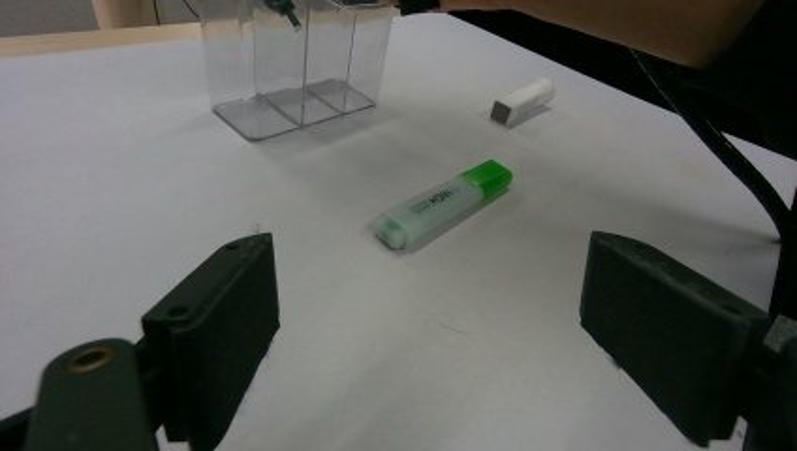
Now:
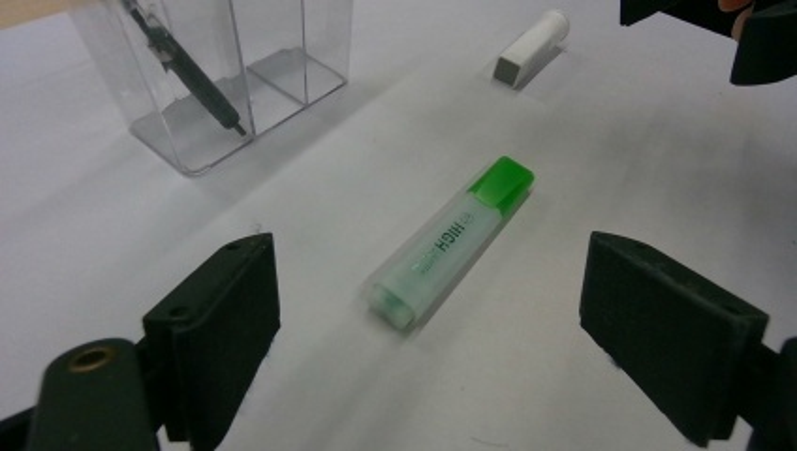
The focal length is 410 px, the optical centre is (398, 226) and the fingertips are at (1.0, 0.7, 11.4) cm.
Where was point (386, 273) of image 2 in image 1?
[389, 209]
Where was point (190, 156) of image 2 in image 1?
[255, 130]
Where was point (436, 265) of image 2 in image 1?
[427, 211]
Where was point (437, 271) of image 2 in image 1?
[427, 215]
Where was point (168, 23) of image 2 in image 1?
[261, 53]
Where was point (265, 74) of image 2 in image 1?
[316, 92]
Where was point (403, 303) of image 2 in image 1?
[400, 227]
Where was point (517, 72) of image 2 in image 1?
[509, 113]
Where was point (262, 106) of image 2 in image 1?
[311, 109]
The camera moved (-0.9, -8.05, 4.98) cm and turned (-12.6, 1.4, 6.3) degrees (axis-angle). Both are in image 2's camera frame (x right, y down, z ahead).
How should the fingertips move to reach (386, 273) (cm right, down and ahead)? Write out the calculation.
Match in image 1: (389, 209)
Lens distortion: small
With the camera's turn undone = (389, 209) rotated by (12.6, -1.4, -6.3) degrees = (372, 118)
Shift in y = 118 − 273 = -155 px
Pixels from centre = 118 − 226 = -108 px
Depth = (focal length × move down − pixels from centre × move ahead) / shift = (410 × (-8.05) − (-108) × 4.98) / (-155) = (-3300.5 − (-537.84)) / (-155) = -2762.66 / (-155) = 17.8 cm
Right of the camera = (x − centre x) × depth / focal length = (386 − 398) × 17.8 / 410 = -0.5 cm
Down from the camera = (y − centre y) × depth / focal length = (273 − 226) × 17.8 / 410 = 2.0 cm
From the fingertips = (right, down, depth) − fingertips = (-0.5, 2.0, 17.8) − (1.0, 0.7, 11.4) = (-1.5, 1.3, 6.4) cm
Between the fingers? no
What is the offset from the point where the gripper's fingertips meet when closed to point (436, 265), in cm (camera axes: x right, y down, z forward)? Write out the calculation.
Match in image 1: (427, 211)
Lens distortion: small
With the camera's turn undone = (427, 211) rotated by (12.6, -1.4, -6.3) degrees = (411, 116)
Shift in y = 116 − 265 = -149 px
Pixels from centre = 116 − 226 = -110 px
Depth = (focal length × move down − pixels from centre × move ahead) / shift = (410 × (-8.05) − (-110) × 4.98) / (-149) = (-3300.5 − (-547.8)) / (-149) = -2752.7 / (-149) = 18.5 cm
Right of the camera = (x − centre x) × depth / focal length = (436 − 398) × 18.5 / 410 = 1.7 cm
Down from the camera = (y − centre y) × depth / focal length = (265 − 226) × 18.5 / 410 = 1.8 cm
From the fingertips = (right, down, depth) − fingertips = (1.7, 1.8, 18.5) − (1.0, 0.7, 11.4) = (0.7, 1.1, 7.1) cm
Between the fingers? no
